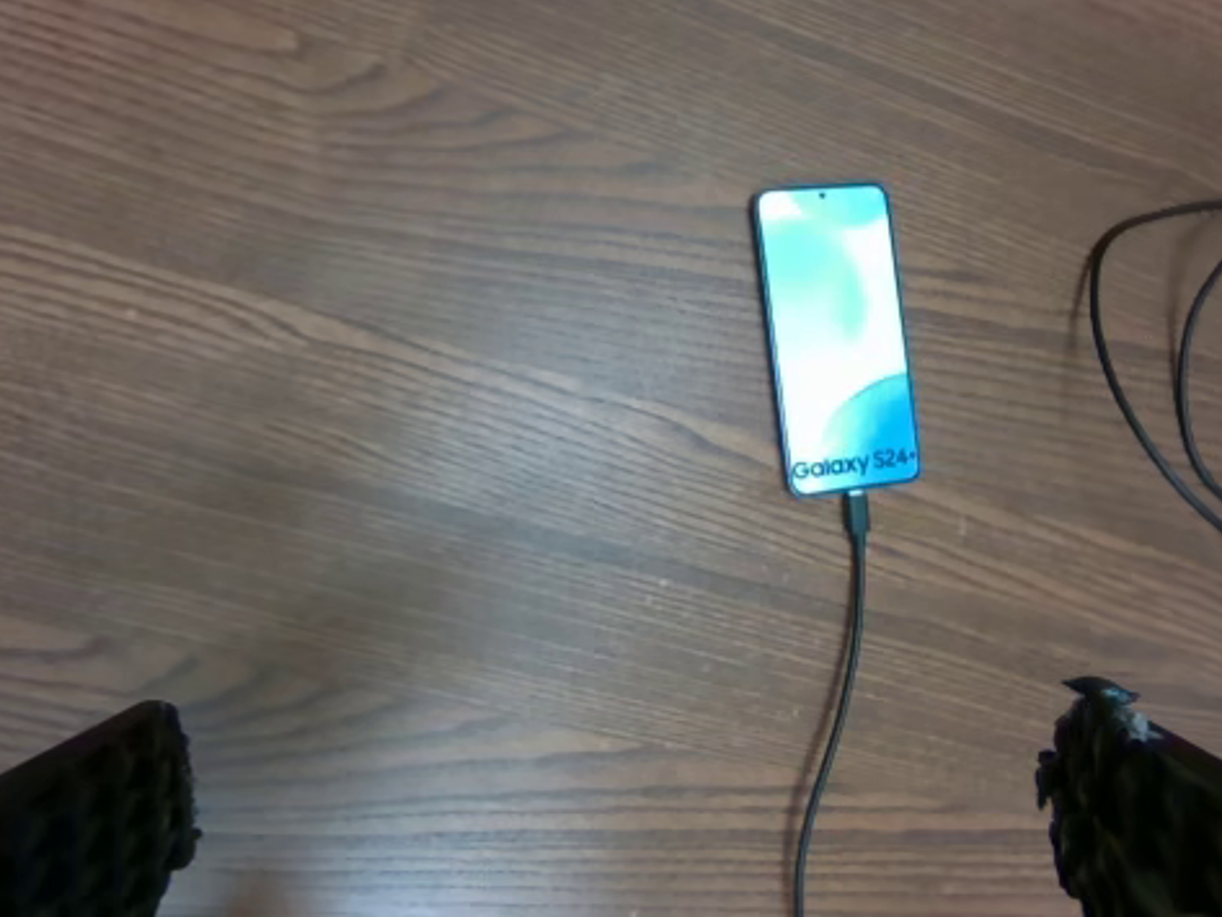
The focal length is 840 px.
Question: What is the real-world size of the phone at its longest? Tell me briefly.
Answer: 0.155 metres.

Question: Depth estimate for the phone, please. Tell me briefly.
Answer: Around 0.429 metres.

